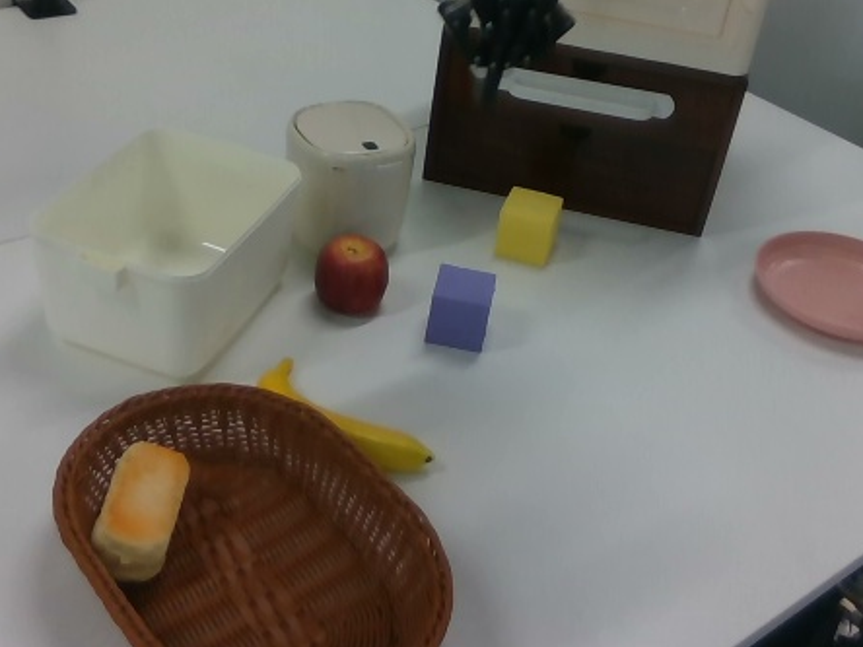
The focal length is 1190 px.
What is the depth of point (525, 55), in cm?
105.8
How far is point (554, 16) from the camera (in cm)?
104.8
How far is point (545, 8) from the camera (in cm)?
103.0
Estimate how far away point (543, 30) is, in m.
1.05
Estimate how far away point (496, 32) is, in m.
1.02
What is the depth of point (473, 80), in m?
1.08
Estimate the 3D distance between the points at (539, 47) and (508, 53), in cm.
3.0
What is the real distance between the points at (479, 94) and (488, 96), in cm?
0.9
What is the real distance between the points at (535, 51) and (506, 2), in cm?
6.7
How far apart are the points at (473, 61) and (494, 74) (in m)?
0.03
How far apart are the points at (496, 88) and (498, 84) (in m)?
0.004
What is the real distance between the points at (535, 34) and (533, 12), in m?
0.05
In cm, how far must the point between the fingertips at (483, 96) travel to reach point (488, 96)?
1.1
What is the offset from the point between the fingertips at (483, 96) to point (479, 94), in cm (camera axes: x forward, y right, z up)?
-1.2, -0.5, 0.0
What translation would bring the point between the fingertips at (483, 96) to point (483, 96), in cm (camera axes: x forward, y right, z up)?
-1.4, -0.1, -0.2
